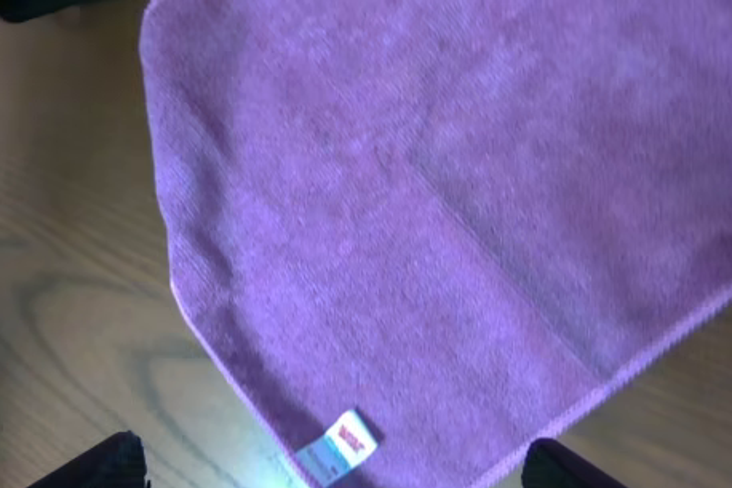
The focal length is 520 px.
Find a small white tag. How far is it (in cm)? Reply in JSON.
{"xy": [333, 455], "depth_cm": 24.8}
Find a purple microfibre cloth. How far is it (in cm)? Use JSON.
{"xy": [486, 184], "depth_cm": 23.1}
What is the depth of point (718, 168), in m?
0.196
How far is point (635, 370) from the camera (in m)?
0.202
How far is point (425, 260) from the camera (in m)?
0.239
